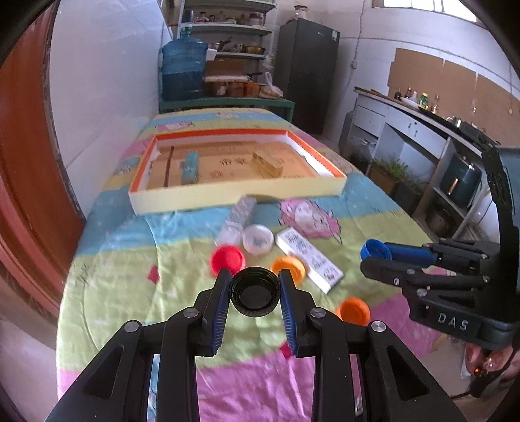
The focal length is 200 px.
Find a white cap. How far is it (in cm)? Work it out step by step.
Pixel: (258, 239)
Edges: (241, 240), (274, 240)
Span in pixels = 274 - 241 = 33 px
True span ≈ 3.2 cm
Distance = focal length * true span / span in pixels = 200 * 3.2 / 33 = 19.4 cm
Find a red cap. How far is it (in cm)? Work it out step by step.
Pixel: (227, 259)
Edges: (210, 261), (245, 258)
Span in pixels = sqrt((245 - 210)^2 + (261 - 258)^2) = 35 px
True span ≈ 3.0 cm
Distance = focal length * true span / span in pixels = 200 * 3.0 / 35 = 17.1 cm
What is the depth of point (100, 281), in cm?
14.3
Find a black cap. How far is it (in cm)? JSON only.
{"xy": [254, 291], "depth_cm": 12.1}
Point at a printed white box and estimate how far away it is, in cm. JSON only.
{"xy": [309, 259], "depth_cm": 18.4}
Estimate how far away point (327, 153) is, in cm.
44.1
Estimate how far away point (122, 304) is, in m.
0.133
